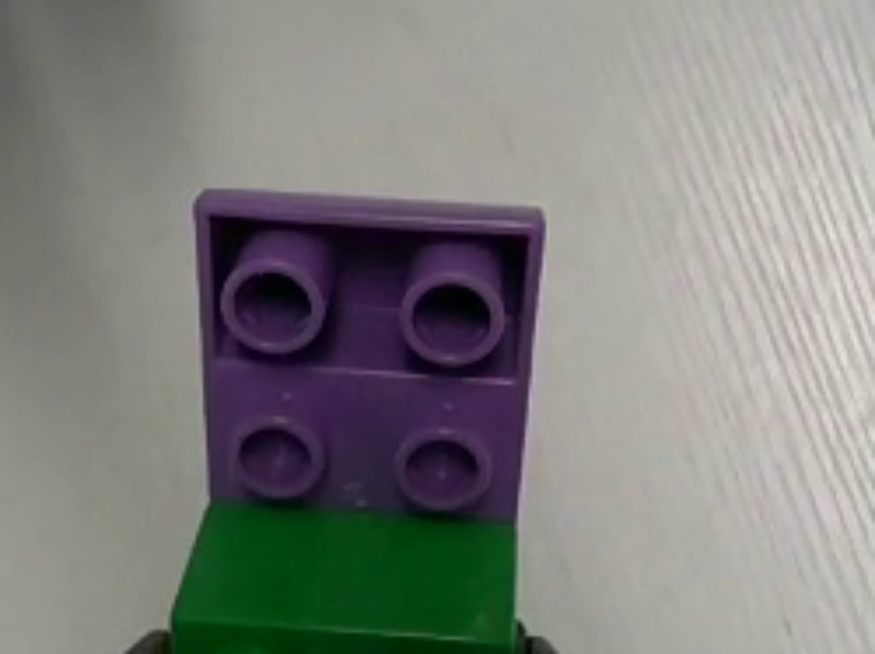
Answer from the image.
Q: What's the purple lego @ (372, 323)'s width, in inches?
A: 1.2 in.
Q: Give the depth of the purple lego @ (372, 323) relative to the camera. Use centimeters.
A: 13.1 cm.
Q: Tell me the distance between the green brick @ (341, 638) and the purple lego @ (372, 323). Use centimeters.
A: 3.0 cm.
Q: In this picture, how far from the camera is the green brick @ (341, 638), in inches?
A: 4.9 in.
